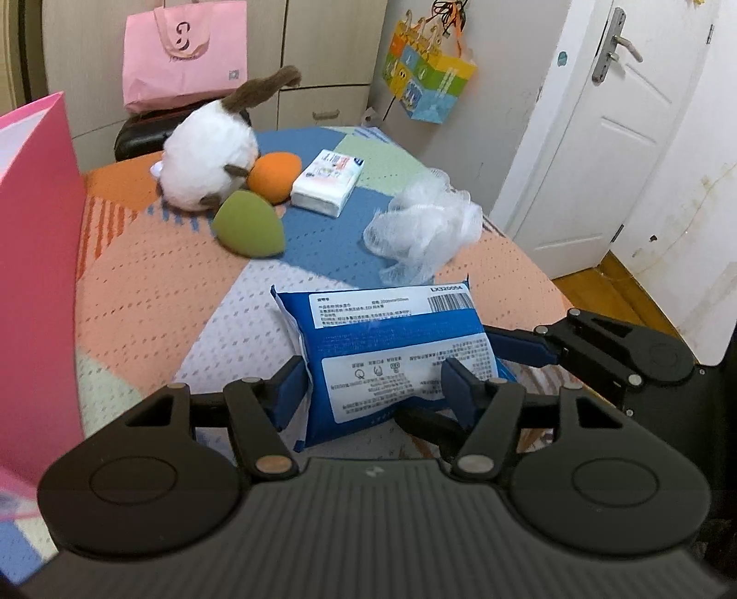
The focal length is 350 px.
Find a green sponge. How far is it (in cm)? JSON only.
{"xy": [249, 226], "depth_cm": 20.9}
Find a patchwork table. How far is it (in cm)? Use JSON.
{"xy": [152, 295], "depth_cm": 18.7}
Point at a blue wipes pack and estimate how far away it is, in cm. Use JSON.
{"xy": [392, 350], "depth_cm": 15.6}
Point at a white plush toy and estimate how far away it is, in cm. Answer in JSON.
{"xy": [207, 157], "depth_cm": 20.8}
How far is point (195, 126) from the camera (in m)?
0.202
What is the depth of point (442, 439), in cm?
13.5
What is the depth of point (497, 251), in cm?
28.3
